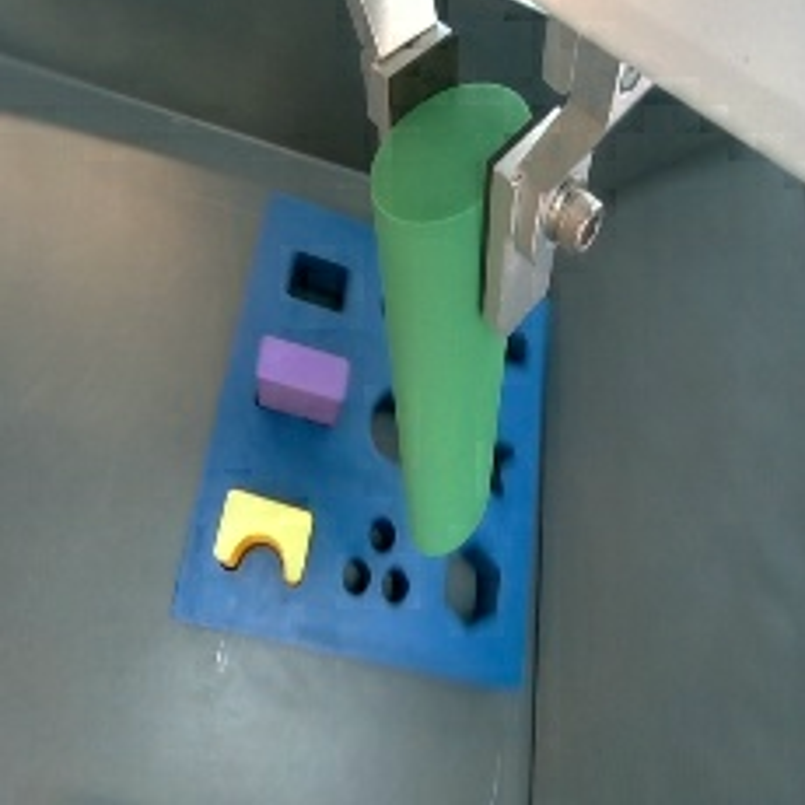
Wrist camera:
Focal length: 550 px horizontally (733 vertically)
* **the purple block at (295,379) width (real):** 5 cm
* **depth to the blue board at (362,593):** 38 cm
